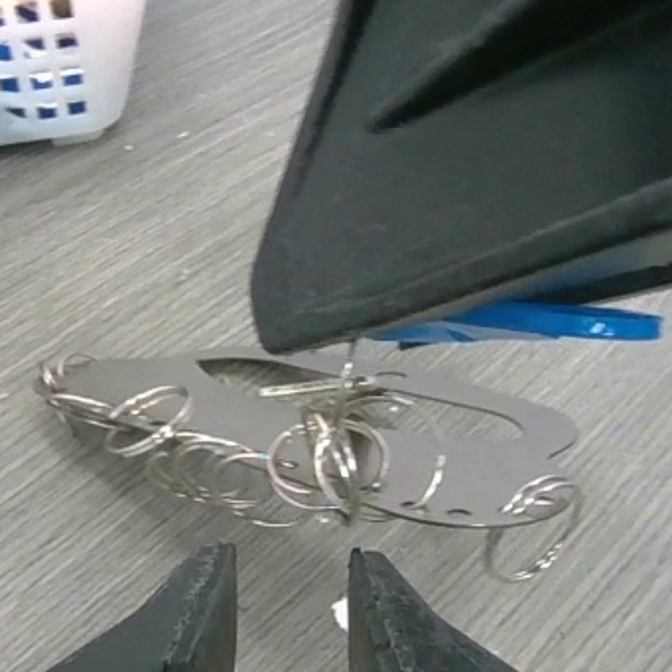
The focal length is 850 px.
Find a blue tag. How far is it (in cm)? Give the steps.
Position in the image: (511, 320)
Edges: (404, 326), (658, 318)
Span in the image = √((658 − 404)² + (326 − 318)²) = 254 px
True span ≈ 3.0 cm
Distance = focal length × true span ÷ span in the image = 850 × 3.0 ÷ 254 = 10.0 cm
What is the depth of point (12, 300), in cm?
27.2
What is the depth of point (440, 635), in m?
0.10
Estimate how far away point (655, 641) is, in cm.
21.9
